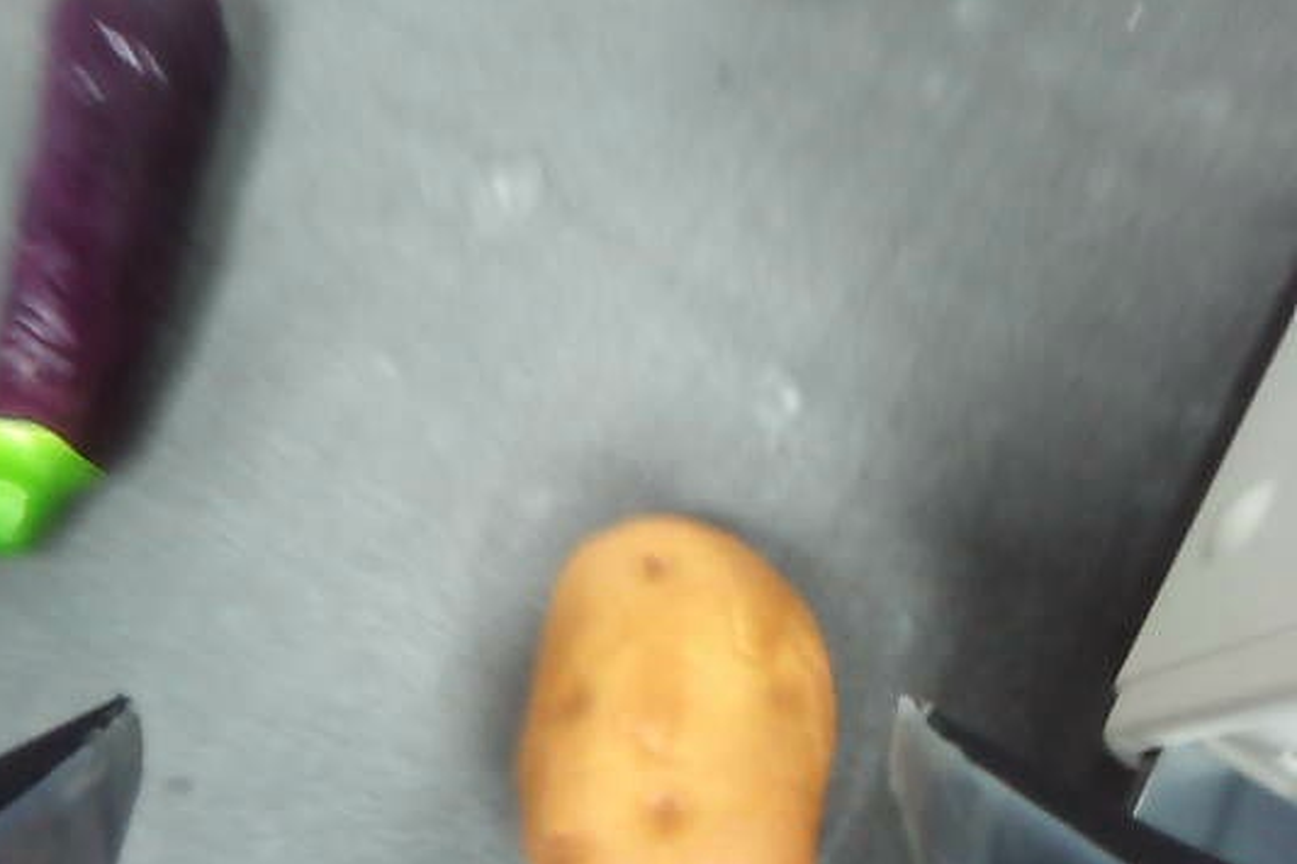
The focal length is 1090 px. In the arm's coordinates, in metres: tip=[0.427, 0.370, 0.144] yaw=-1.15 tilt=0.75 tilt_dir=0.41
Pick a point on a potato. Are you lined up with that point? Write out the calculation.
Potato: pixel (682, 707)
Spot straight below the gripper: (525, 808)
Offset right in the image ≈ 0.028 m
Offset up in the image ≈ 0.017 m
Image right, in the arm's axes = (cos(yaw), sin(yaw)) = (cos(-1.15), sin(-1.15)) = (0.408, -0.913)
Image up, in the arm's axes = (-sin(yaw), cos(yaw)) = (0.913, 0.408)
Move = offset right × image right + offset up × image up = 0.028 × (0.408, -0.913) + 0.017 × (0.913, 0.408) = (0.027, -0.019) m
New position = tip + move = (0.427, 0.370) + (0.027, -0.019) = (0.454, 0.351) m
Distance to move = √(0.027² + (-0.019)²) = 0.033 m
Lined up (within 0.02 m)? 0.033 ≥ 0.02, so no
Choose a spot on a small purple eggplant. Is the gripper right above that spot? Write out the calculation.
Small purple eggplant: pixel (137, 37)
Spot straight below the gripper: (525, 808)
Offset right in the image ≈ -0.098 m
Offset up in the image ≈ 0.181 m
Image right, in the arm's axes = (cos(yaw), sin(yaw)) = (cos(-1.15), sin(-1.15)) = (0.408, -0.913)
Image up, in the arm's axes = (-sin(yaw), cos(yaw)) = (0.913, 0.408)
Move = offset right × image right + offset up × image up = -0.098 × (0.408, -0.913) + 0.181 × (0.913, 0.408) = (0.125, 0.163) m
New position = tip + move = (0.427, 0.370) + (0.125, 0.163) = (0.552, 0.533) m
Distance to move = √(0.125² + 0.163²) = 0.205 m
Lined up (within 0.02 m)? 0.205 ≥ 0.02, so no
